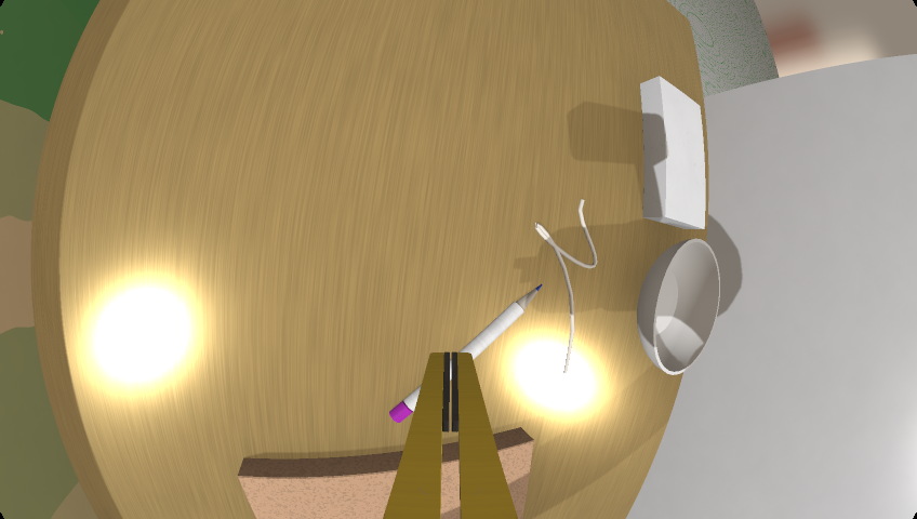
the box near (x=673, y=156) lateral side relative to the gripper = right
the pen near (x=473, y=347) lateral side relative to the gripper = right
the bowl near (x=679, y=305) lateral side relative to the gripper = right
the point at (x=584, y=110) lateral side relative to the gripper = right
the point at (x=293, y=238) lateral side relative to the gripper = left
